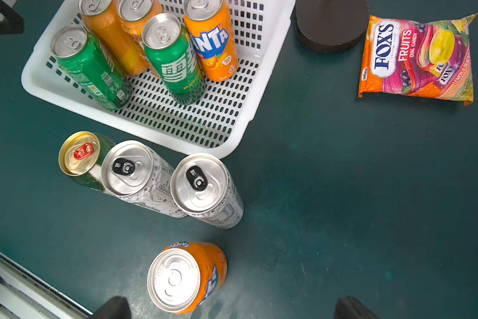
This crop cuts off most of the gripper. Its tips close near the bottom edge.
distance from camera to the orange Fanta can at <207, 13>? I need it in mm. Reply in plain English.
Measured from the camera, the orange Fanta can at <207, 13> is 282 millimetres away.
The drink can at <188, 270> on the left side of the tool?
yes
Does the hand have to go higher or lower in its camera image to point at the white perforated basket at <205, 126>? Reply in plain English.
In the wrist camera frame, the gripper points at the white perforated basket at <205, 126> by going up.
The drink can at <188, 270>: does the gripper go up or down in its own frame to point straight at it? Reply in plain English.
In the tool frame, the vertical direction toward the drink can at <188, 270> is down.
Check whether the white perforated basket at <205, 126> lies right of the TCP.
no
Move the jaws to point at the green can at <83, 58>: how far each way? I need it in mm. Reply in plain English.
The alignment correction needed for the green can at <83, 58> in the gripper's frame is 207 millimetres to the left and 106 millimetres up.
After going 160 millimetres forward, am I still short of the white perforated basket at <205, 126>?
yes
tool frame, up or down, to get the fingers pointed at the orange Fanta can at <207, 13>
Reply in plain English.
For pointing at the orange Fanta can at <207, 13>, the required vertical shift in the tool frame is up.
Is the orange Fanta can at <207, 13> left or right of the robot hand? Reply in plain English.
From the hand's current position, the orange Fanta can at <207, 13> is to the left.
